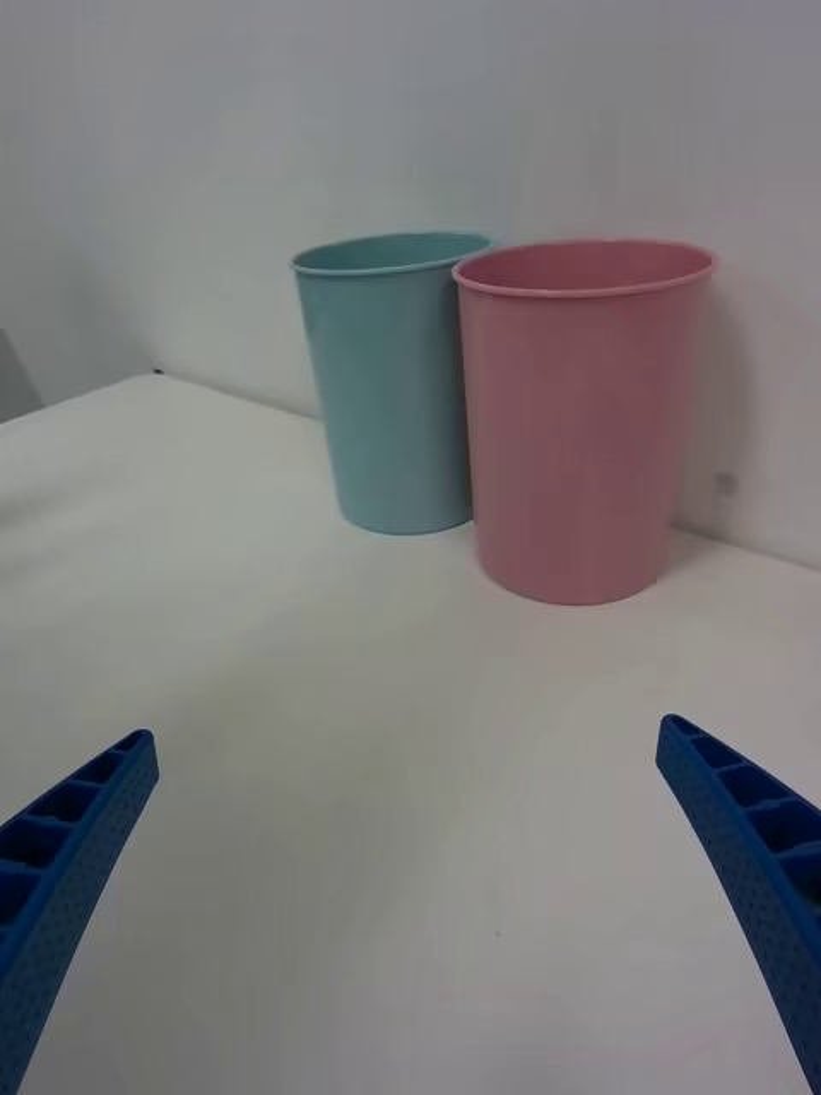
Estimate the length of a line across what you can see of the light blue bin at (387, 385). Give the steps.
Real size: about 26.6 cm
Edges: (392, 235), (392, 534)
Size in the image = 534 - 235 = 299 px
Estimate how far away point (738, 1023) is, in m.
0.263
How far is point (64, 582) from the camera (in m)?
0.573
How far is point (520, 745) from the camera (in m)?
0.387
